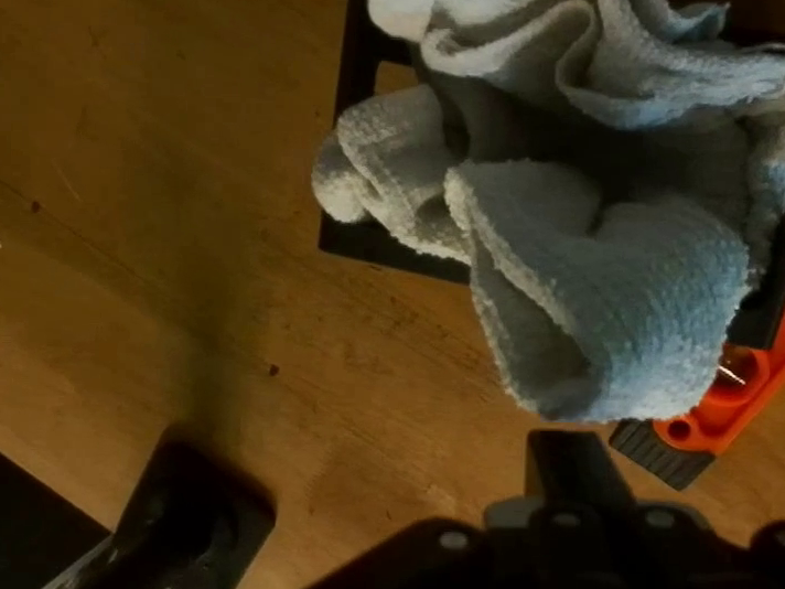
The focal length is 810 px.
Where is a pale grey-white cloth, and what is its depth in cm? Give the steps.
Position in the image: (580, 167)
Edges: (336, 128), (770, 238)
Apparent size = √((770 − 336)² + (238 − 128)²) = 448 px
True size ≈ 12.1 cm
Distance from the camera = focal length × true size ÷ apparent size = 810 × 12.1 ÷ 448 = 21.9 cm
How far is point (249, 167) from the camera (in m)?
0.389
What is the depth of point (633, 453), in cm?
37.0
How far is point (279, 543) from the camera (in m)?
0.451
